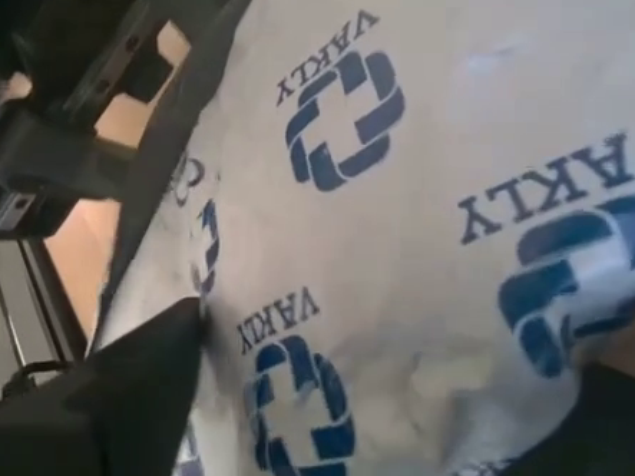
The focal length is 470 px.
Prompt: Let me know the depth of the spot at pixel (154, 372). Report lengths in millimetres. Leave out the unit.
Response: 70

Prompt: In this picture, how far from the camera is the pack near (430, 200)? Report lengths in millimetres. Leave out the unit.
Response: 76

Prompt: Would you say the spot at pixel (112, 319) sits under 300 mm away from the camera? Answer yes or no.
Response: yes

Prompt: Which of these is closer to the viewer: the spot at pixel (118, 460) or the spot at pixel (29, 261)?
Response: spot at pixel (118, 460)

